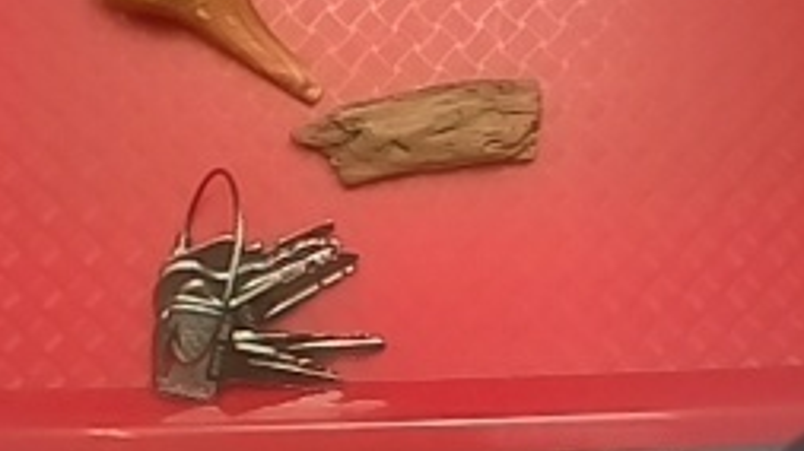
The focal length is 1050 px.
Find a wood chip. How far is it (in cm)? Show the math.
Position in the image: (471, 125)
Edges: (307, 148), (537, 115)
Apparent span = sqrt((537 - 307)^2 + (148 - 115)^2) = 232 px
Physical span: about 6.4 cm
Depth = focal length * physical span / apparent span = 1050 * 6.4 / 232 = 29.0 cm
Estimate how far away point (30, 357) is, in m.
0.29
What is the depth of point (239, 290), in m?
0.28
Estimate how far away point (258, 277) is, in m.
0.28
